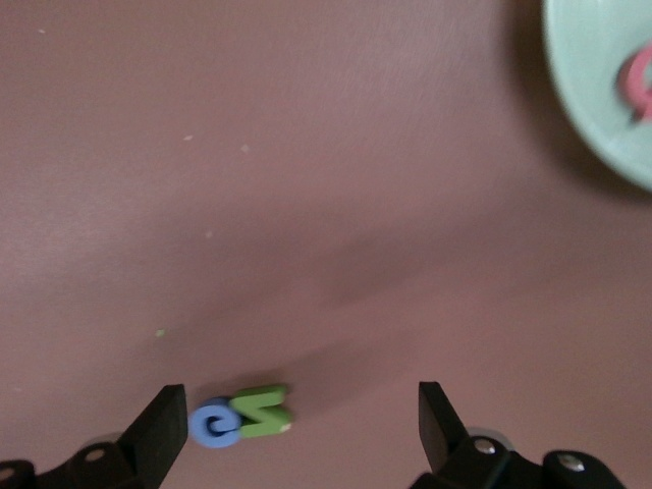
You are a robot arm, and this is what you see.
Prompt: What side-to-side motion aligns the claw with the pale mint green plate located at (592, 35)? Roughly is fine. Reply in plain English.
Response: The lateral move that lines the hand up with the pale mint green plate located at (592, 35) is 6 inches to the right.

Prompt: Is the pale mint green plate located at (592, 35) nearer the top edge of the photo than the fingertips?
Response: Yes.

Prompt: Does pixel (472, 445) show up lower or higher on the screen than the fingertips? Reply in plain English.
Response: Pixel (472, 445) is lower in the picture.

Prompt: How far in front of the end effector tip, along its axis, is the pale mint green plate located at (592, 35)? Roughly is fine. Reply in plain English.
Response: The along-axis distance from the fingertips to the pale mint green plate located at (592, 35) works out to 2 inches.

